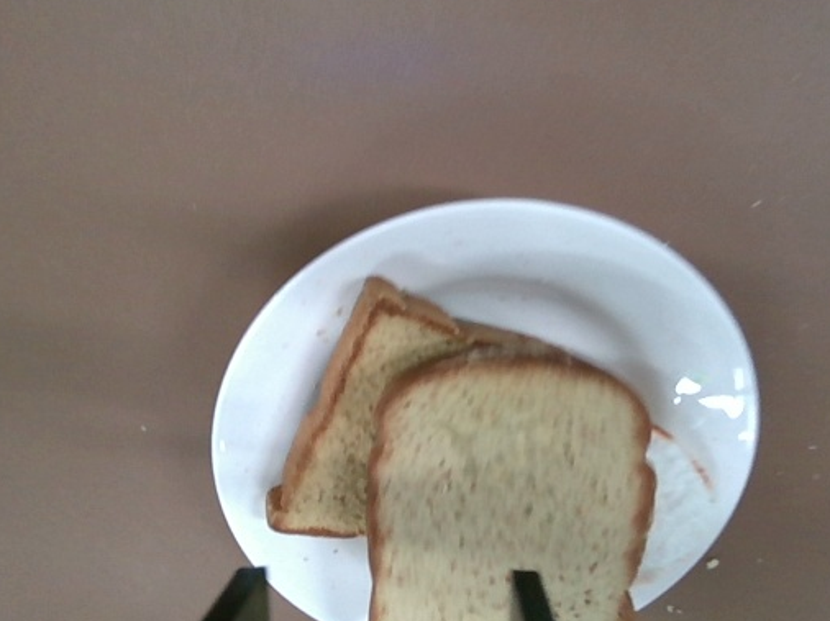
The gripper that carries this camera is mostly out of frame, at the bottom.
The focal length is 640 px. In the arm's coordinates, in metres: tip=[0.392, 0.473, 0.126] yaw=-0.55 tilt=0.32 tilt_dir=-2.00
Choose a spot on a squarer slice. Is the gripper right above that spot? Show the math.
Squarer slice: pixel (337, 443)
Going straight down, the gripper lands at: (395, 449)
Gap right in the image ≈ -0.023 m
Gap up in the image ≈ -0.006 m
Image right, in the arm's axes = (cos(yaw), sin(yaw)) = (cos(-0.55), sin(-0.55)) = (0.853, -0.523)
Image up, in the arm's axes = (-sin(yaw), cos(yaw)) = (0.523, 0.853)
Move = gap right × image right + gap up × image up = -0.023 × (0.853, -0.523) + (-0.006) × (0.523, 0.853) = (-0.023, 0.007) m
Target = tip + move = (0.392, 0.473) + (-0.023, 0.007) = (0.369, 0.480) m
Length of the move = √((-0.023)² + 0.007²) = 0.024 m
Lined up (within 0.02 m)? 0.024 ≥ 0.02, so no
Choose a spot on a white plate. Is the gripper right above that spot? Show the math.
White plate: pixel (563, 246)
Going straight down, the gripper lands at: (395, 449)
Gap right in the image ≈ 0.061 m
Gap up in the image ≈ 0.068 m
Image right, in the arm's axes = (cos(yaw), sin(yaw)) = (cos(-0.55), sin(-0.55)) = (0.853, -0.523)
Image up, in the arm's axes = (-sin(yaw), cos(yaw)) = (0.523, 0.853)
Move = gap right × image right + gap up × image up = 0.061 × (0.853, -0.523) + 0.068 × (0.523, 0.853) = (0.088, 0.026) m
Target = tip + move = (0.392, 0.473) + (0.088, 0.026) = (0.480, 0.499) m
Length of the move = √(0.088² + 0.026²) = 0.092 m
Lined up (within 0.02 m)? 0.092 ≥ 0.02, so no
